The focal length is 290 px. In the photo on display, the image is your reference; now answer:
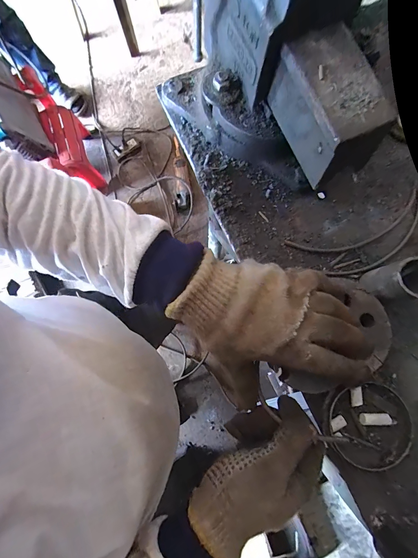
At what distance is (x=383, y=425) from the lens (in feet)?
1.062

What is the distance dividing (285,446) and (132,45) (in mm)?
1806

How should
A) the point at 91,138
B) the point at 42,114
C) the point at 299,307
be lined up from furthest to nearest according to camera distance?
the point at 91,138 → the point at 42,114 → the point at 299,307

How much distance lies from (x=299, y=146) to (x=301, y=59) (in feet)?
0.239

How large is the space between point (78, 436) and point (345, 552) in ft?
2.712

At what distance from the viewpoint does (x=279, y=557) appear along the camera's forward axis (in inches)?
26.70

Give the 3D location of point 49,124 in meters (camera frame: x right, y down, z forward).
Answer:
(-0.680, -0.659, 1.232)

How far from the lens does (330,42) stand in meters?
0.260

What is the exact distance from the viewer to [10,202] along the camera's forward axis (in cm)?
21.7

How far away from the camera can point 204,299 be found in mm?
242

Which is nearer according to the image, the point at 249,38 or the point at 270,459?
the point at 270,459

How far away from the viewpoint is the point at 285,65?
10.62 inches

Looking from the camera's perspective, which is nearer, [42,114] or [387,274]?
[387,274]

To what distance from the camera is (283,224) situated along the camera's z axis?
0.373 metres

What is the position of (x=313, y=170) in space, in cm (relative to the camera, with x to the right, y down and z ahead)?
(10.7, -11.1, 29.6)

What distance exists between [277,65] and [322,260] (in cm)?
21.5

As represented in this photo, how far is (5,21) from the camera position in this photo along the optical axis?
109.2 centimetres

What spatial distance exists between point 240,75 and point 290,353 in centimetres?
30.1

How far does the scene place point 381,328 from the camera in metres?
0.307

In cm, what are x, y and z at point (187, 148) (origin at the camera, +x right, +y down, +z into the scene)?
(-2.9, -17.4, 38.4)

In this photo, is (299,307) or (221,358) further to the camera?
(221,358)

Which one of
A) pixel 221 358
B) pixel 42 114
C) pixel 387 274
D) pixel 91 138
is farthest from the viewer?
pixel 91 138

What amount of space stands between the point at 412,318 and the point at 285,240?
17.6cm
